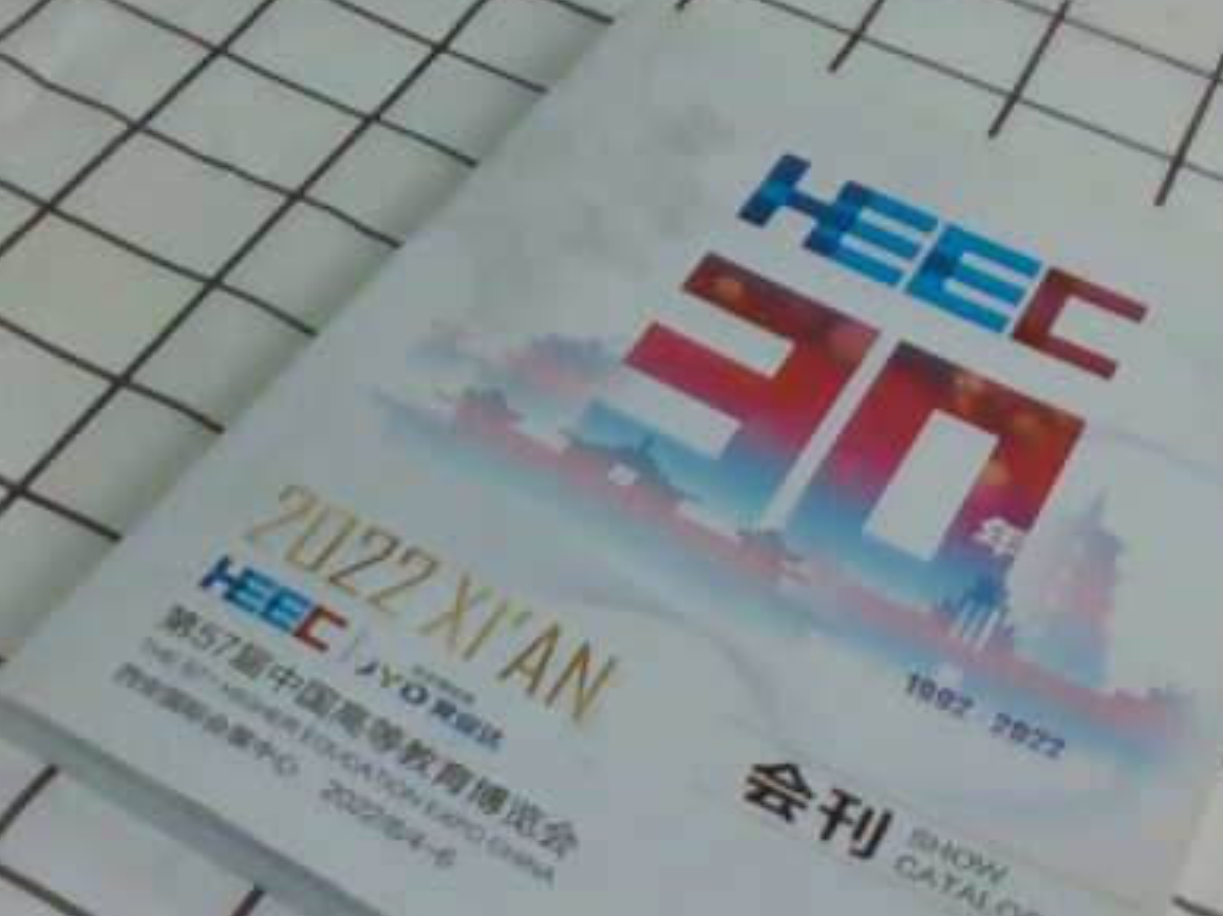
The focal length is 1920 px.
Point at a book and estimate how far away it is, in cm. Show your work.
Location: (723, 505)
Opposite edges: (258, 402), (1203, 811)
Apparent size = sqrt((1203 - 258)^2 + (811 - 402)^2) = 1030 px
True size ≈ 21.7 cm
Distance from the camera = focal length * true size / apparent size = 1920 * 21.7 / 1030 = 40.5 cm
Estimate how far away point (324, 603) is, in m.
0.400
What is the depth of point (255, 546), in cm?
40.8
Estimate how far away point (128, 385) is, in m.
0.450
